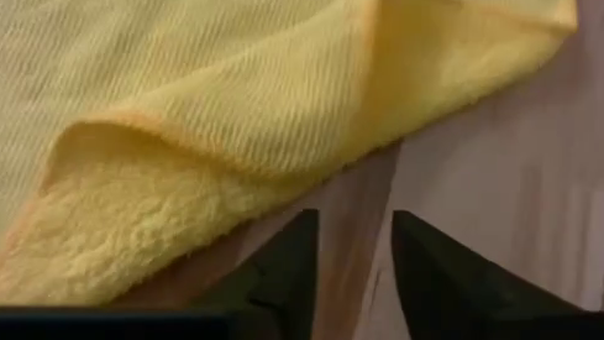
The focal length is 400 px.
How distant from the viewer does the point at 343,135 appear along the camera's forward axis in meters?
0.121

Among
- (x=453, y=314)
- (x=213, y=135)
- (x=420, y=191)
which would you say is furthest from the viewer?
(x=420, y=191)

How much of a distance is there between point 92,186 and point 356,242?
0.084m

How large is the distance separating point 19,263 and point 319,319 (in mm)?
89

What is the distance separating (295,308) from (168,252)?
0.208 ft

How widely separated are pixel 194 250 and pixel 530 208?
0.118 metres

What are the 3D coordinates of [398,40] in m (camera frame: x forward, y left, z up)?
(0.133, -0.033, 0.044)

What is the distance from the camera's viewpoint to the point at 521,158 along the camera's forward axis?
143mm

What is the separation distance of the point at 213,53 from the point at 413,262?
0.322 ft

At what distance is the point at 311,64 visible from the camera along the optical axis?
124 mm

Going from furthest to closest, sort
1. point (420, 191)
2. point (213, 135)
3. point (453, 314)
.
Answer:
point (420, 191), point (213, 135), point (453, 314)

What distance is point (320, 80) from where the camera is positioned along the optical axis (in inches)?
4.78

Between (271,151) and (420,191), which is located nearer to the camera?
(271,151)

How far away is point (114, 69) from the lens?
0.137 meters

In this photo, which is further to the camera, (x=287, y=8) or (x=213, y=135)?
(x=287, y=8)

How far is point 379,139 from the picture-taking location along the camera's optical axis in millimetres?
131

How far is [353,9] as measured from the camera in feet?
0.419

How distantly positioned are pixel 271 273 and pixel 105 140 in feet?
0.257

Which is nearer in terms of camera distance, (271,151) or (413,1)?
(271,151)

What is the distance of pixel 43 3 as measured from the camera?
13.8 cm

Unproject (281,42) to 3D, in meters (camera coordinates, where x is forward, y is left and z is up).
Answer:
(0.132, 0.007, 0.042)

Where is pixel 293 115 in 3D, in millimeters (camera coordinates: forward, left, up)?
(119, 2, 16)

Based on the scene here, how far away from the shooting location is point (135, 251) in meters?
0.120
